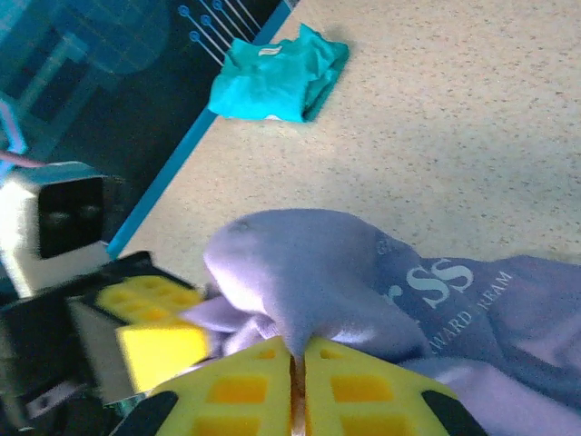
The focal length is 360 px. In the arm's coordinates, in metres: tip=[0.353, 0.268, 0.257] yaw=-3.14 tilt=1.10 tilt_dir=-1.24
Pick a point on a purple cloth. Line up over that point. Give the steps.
Purple cloth: at (300, 274)
Going straight down, the gripper lands at: (467, 407)
Offset right in the picture ≈ 0.001 m
Offset up in the picture ≈ 0.022 m
Picture right, in the arm's axes = (cos(yaw), sin(yaw)) = (cos(-3.14), sin(-3.14)) = (-1.000, -0.002)
Picture up, in the arm's axes = (-sin(yaw), cos(yaw)) = (0.002, -1.000)
Move = offset right × picture right + offset up × picture up = 0.001 × (-1.000, -0.002) + 0.022 × (0.002, -1.000) = (-0.001, -0.022) m
New position = tip + move = (0.353, 0.268) + (-0.001, -0.022) = (0.352, 0.246) m
Length of the move = √((-0.001)² + (-0.022)²) = 0.022 m
Lined up before the move (within 0.02 m)? 0.022 ≥ 0.02, so no
